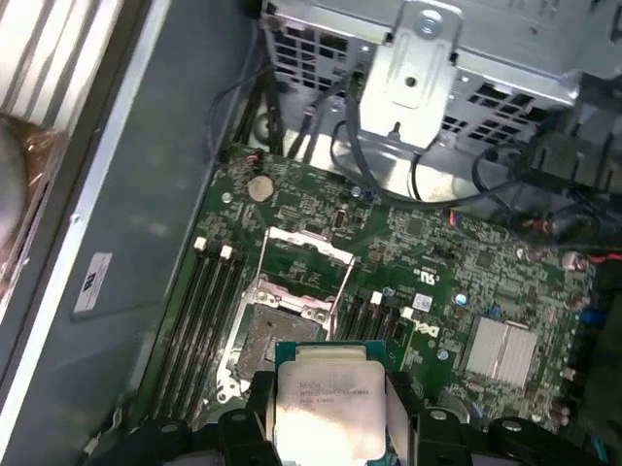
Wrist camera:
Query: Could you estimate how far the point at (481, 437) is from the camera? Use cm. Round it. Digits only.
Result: 11
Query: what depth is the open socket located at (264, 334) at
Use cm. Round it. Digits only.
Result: 29
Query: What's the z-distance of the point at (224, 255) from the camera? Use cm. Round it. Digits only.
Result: 28
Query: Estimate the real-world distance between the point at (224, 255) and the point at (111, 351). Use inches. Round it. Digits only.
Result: 4
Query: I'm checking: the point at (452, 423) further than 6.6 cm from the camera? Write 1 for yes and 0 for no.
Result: 1
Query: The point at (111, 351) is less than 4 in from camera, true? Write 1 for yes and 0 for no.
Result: 0
